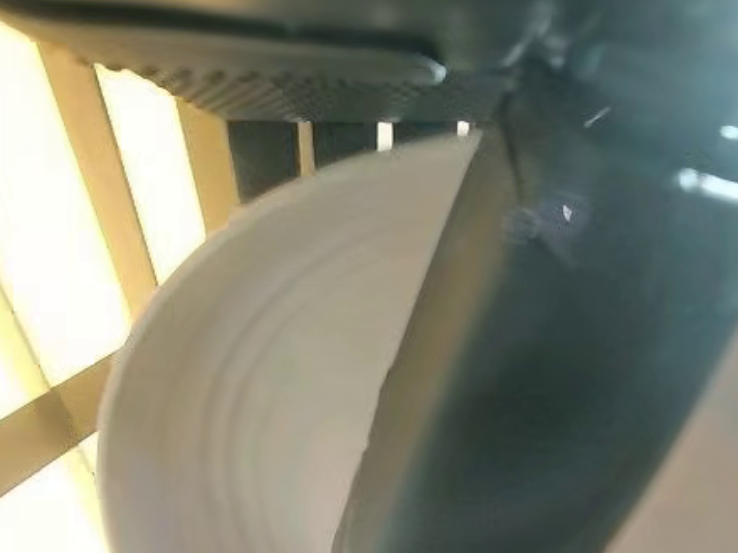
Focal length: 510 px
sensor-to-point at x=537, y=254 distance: 5.8 centimeters
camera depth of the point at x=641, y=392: 6.3 centimeters
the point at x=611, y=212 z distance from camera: 5.6 centimeters
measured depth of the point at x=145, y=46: 5.4 centimeters
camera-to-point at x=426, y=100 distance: 6.3 centimeters
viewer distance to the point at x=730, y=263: 5.8 centimeters
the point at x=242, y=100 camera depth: 6.6 centimeters
